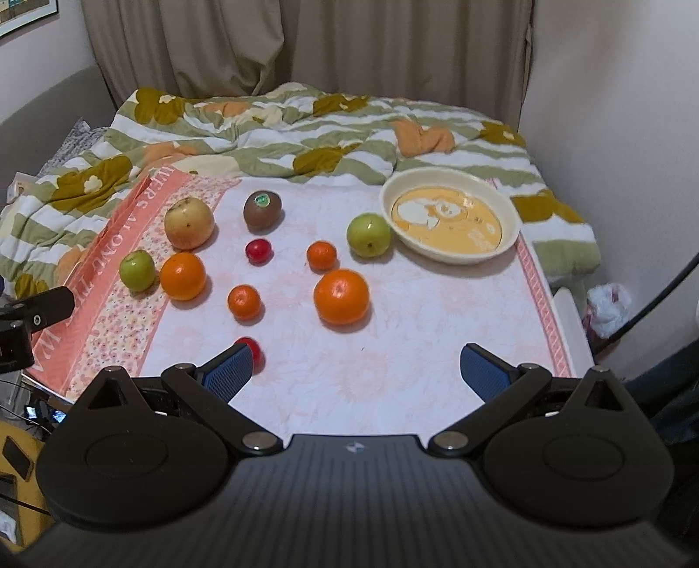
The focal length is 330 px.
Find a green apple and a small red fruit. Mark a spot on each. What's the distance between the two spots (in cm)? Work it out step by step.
Green apple: pixel (367, 231), depth ≈ 38.1 cm
Small red fruit: pixel (258, 251), depth ≈ 38.7 cm
Gap in the image plane ≈ 13.4 cm
Depth gap = 38.7 − 38.1 = 0.6 cm
Straight-line distance = √(gap in the image plane² + depth gap²) = √(13.4² + 0.6²) = 13.4 cm
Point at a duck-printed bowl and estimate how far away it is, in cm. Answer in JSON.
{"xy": [452, 217], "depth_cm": 45.7}
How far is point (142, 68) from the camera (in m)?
1.16
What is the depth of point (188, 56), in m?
1.13
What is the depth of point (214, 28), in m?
1.05
